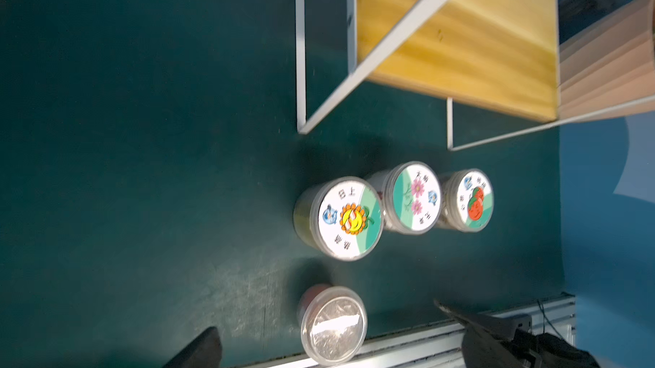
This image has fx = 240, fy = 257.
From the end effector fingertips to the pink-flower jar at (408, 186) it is 0.219 meters.
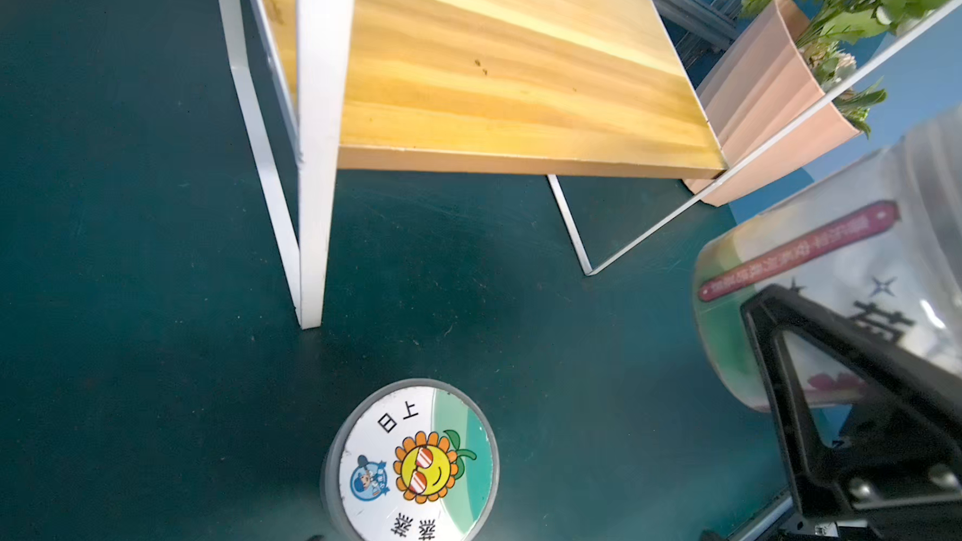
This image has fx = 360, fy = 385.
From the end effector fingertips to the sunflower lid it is 0.088 meters.
